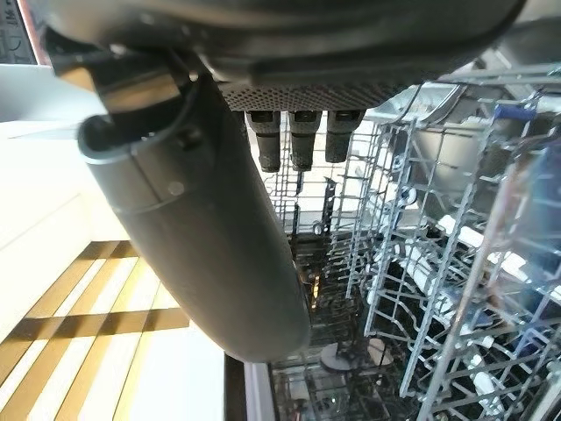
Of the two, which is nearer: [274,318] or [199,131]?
[199,131]

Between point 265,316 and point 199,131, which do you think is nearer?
point 199,131

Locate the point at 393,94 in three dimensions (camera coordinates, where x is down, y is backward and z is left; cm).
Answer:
(-3.9, -8.4, -3.6)

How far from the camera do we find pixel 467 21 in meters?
0.053

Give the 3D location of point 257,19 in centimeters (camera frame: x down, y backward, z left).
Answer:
(-3.8, -5.1, 0.4)

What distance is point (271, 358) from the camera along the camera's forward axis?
0.096 metres

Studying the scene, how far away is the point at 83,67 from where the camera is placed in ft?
0.159

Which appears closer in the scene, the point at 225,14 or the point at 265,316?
the point at 225,14

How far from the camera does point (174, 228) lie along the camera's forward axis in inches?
2.36

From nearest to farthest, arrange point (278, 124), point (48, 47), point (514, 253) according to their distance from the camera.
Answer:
1. point (48, 47)
2. point (278, 124)
3. point (514, 253)

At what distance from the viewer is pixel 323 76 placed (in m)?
0.067

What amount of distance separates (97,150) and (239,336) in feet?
0.213

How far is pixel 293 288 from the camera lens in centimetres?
9.1

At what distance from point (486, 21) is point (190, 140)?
0.213ft

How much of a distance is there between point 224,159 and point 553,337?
35.3 cm

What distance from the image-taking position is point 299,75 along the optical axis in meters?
0.064

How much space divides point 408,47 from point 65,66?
69mm

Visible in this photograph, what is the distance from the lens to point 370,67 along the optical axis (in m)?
0.066

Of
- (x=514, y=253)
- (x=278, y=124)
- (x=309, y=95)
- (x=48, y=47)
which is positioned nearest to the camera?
(x=48, y=47)

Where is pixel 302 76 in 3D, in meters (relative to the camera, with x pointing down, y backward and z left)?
(-0.034, -0.065, -0.006)

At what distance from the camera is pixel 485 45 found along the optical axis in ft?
0.197

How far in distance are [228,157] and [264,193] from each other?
0.020 metres
